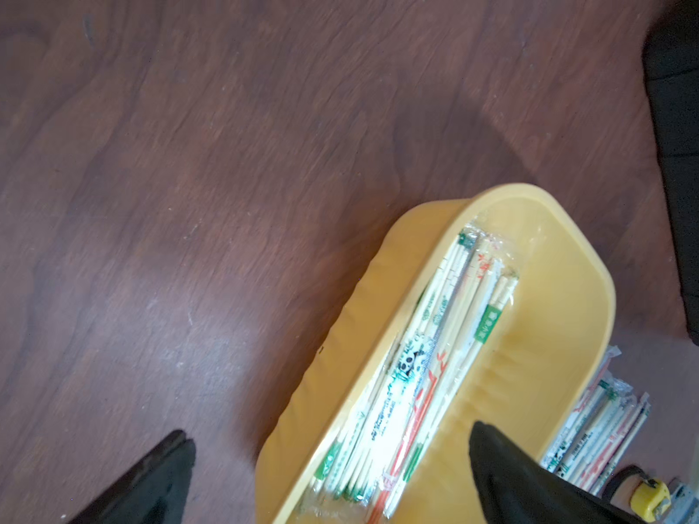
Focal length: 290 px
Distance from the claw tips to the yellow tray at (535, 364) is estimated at 199 mm.
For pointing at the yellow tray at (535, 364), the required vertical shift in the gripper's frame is down.
